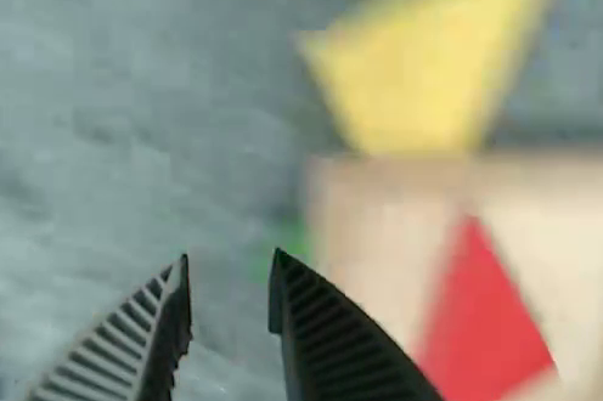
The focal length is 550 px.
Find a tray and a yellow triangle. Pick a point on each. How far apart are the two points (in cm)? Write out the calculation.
Tray: at (382, 218), depth ≈ 17.5 cm
Yellow triangle: at (430, 58), depth ≈ 15.9 cm
Gap across the image ≈ 4.7 cm
Depth gap = 17.5 - 15.9 = 1.6 cm
Distance = sqrt(gap across the image^2 + depth gap^2) = sqrt(4.7^2 + 1.6^2) = 5.0 cm
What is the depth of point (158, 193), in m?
0.168
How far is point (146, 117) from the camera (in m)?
0.160
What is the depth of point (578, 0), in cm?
15.9
